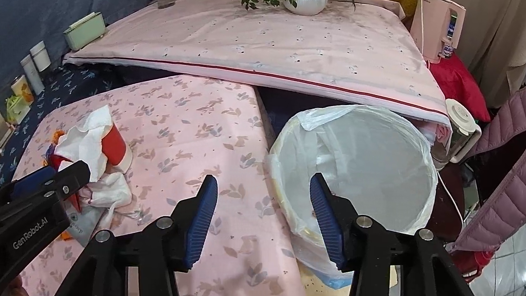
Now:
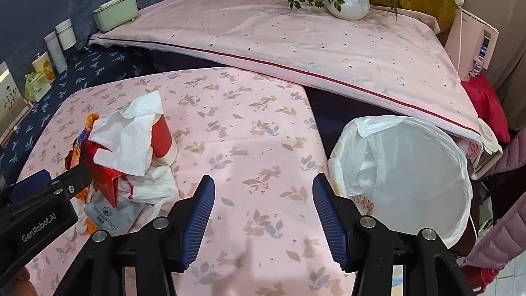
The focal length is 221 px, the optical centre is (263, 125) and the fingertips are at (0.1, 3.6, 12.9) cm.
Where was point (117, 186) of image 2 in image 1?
[79, 193]
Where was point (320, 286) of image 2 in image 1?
[258, 282]
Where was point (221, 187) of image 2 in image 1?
[166, 188]
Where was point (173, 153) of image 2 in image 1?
[128, 161]
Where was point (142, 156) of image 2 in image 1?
[95, 165]
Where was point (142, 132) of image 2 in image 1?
[94, 143]
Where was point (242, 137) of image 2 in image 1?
[187, 141]
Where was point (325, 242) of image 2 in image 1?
[267, 239]
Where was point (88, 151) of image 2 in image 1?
[55, 164]
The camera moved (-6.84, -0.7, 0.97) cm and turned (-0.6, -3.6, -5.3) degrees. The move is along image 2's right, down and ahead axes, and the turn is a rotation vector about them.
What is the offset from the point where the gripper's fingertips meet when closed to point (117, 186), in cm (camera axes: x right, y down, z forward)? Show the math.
Match in image 1: (79, 193)
Lens distortion: too large to triangulate
Depth by eye: about 22.0 cm
Right of the camera: about -17.9 cm
Down from the camera: about 7.5 cm
Offset = (right, down, depth) - fingertips = (-17.9, 7.5, 22.0) - (0.1, 3.6, 12.9) = (-18.0, 3.9, 9.1) cm
If I closed now, would that point be between the fingertips? no
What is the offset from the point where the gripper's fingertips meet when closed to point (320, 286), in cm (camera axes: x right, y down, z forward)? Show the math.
Match in image 1: (258, 282)
Lens distortion: too large to triangulate
Depth by eye: about 18.2 cm
Right of the camera: about 6.0 cm
Down from the camera: about 17.0 cm
Offset = (right, down, depth) - fingertips = (6.0, 17.0, 18.2) - (0.1, 3.6, 12.9) = (5.9, 13.4, 5.3) cm
If I closed now, would that point be between the fingertips? no
